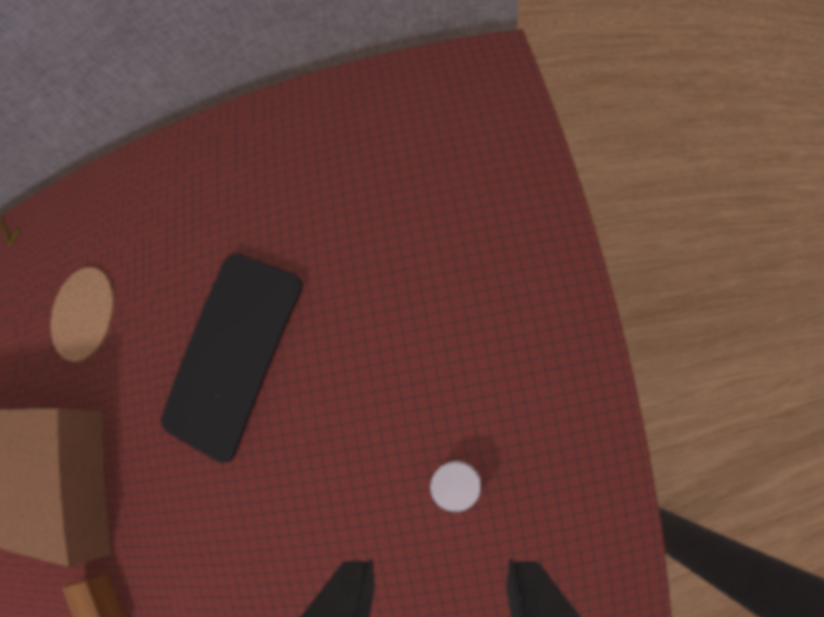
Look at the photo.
With depth held fixed, what translation aligns the gripper with the block at column 95, row 607 (cm)? Round it.
=> Shift it 30 cm to the left and 21 cm down.
Along the gripper's pointing direction, would the block at column 95, row 607 lie beyond a 40 cm advance? Yes or no?
=> No.
Report fingertip-to-phone range. [cm] Round it.
=> Approximately 31 cm.
how far forward must the claw go to be level with the box at column 26, row 480
[cm] Round it.
=> The box at column 26, row 480 is 19 cm ahead.
